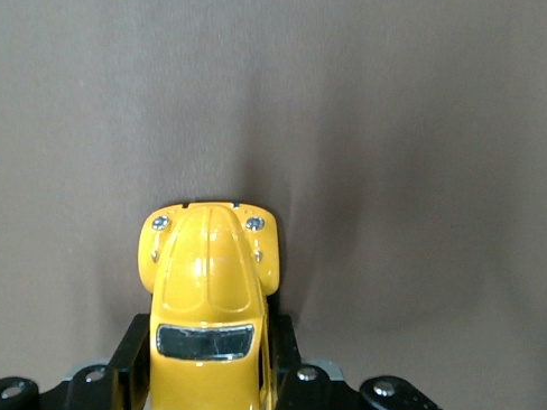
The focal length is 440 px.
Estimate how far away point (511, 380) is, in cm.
15.6
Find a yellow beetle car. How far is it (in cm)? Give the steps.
Pixel: (209, 261)
Edge pixels: (150, 319), (267, 319)
Span in pixels = 267 − 150 = 117 px
Actual span ≈ 3.5 cm
Depth = focal length × actual span / span in pixels = 440 × 3.5 / 117 = 13.2 cm
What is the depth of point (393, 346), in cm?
15.7
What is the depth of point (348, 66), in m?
0.144
